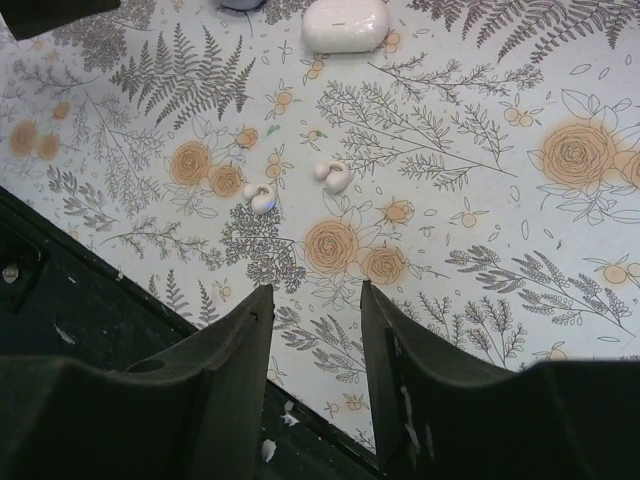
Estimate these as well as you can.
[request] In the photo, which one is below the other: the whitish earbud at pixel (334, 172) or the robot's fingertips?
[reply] the robot's fingertips
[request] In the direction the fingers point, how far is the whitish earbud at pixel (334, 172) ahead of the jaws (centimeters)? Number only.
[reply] 15
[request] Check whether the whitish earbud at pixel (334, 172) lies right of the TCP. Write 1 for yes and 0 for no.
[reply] 1
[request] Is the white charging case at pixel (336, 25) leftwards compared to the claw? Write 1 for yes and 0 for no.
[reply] 0
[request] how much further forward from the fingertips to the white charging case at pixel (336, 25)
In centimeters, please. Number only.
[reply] 22
